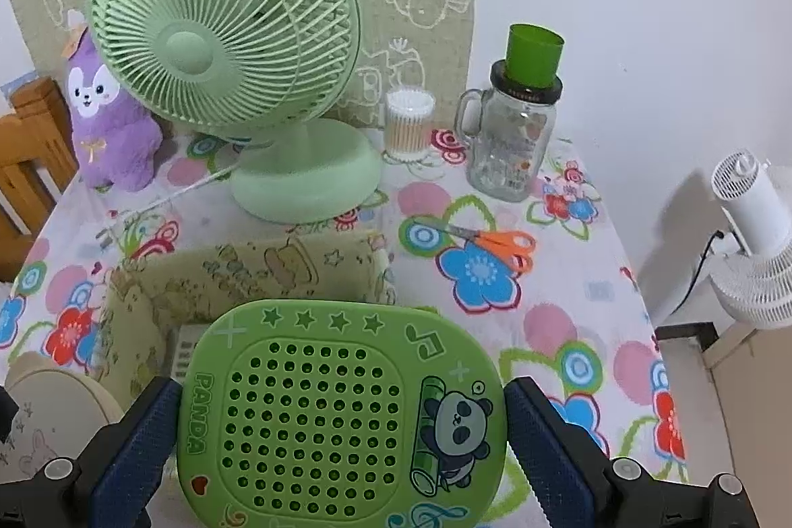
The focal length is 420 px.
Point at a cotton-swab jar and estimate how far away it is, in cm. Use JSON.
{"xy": [408, 108], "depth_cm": 42.0}
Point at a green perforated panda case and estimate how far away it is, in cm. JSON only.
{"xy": [337, 428], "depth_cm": 10.3}
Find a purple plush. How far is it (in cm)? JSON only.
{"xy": [116, 135], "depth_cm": 41.7}
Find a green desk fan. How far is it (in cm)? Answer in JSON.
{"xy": [224, 11], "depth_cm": 20.7}
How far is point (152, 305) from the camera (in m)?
0.303
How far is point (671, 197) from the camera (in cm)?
58.3
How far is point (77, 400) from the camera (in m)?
0.112
